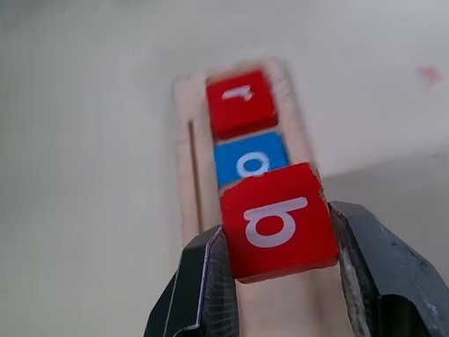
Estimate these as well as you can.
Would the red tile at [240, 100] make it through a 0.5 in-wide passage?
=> no
